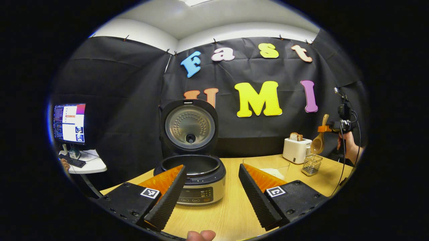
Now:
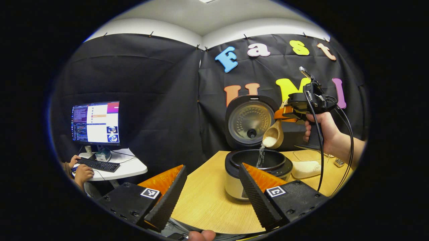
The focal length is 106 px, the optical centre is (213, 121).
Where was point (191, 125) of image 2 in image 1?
[151, 129]
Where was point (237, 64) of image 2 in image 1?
[200, 69]
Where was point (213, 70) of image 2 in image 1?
[177, 75]
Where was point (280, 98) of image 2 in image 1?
[237, 102]
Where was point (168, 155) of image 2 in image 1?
[130, 159]
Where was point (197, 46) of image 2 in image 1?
[167, 50]
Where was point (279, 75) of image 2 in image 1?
[239, 80]
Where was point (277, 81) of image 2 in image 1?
[236, 86]
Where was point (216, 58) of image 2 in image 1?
[182, 63]
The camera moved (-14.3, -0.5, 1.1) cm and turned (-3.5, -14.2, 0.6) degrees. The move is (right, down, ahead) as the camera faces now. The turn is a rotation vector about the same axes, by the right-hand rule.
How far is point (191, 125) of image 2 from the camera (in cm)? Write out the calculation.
In image 1: (151, 129)
Lens distortion: too large to triangulate
Depth ≈ 99.1 cm
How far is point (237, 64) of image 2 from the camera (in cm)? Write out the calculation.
In image 1: (200, 69)
Lens distortion: too large to triangulate
Depth ≈ 84.9 cm
